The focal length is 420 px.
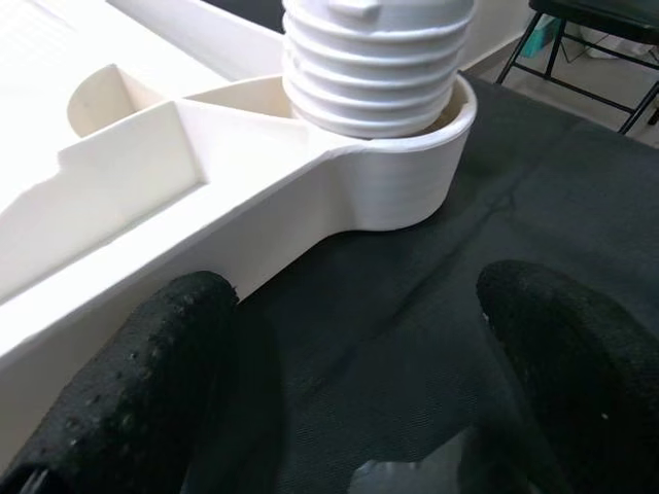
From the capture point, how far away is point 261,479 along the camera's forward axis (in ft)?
0.30

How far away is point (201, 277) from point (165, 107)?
0.206ft

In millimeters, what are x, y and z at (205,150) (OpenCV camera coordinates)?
(-41, -30, 136)

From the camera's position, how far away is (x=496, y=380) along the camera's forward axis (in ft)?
0.35

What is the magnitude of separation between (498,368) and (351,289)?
1.78 inches

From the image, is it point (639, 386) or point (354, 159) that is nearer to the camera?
point (639, 386)

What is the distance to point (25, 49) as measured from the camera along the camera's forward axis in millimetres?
166

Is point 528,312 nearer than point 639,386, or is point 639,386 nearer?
point 639,386

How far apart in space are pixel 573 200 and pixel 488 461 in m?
0.10

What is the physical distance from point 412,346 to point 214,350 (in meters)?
0.05

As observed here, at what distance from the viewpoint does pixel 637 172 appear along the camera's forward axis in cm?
15.6

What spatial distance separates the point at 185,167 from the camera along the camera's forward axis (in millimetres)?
141

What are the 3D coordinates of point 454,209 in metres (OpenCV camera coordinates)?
(0.043, -0.012, 0.146)

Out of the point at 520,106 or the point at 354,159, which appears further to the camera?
the point at 520,106

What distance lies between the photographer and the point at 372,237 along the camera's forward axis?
0.453 feet

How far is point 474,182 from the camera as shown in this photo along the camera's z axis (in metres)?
0.16

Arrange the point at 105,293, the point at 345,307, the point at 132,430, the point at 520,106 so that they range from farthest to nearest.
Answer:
the point at 520,106 > the point at 345,307 > the point at 105,293 > the point at 132,430

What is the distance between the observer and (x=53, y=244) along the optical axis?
0.398ft

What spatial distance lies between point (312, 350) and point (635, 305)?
0.312 feet

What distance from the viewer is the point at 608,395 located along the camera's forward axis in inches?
2.47

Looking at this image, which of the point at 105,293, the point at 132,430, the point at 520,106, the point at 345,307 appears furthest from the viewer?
the point at 520,106

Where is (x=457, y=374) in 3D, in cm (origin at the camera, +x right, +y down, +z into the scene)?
(3.2, 3.3, 10.6)

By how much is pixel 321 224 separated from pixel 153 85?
0.07 meters
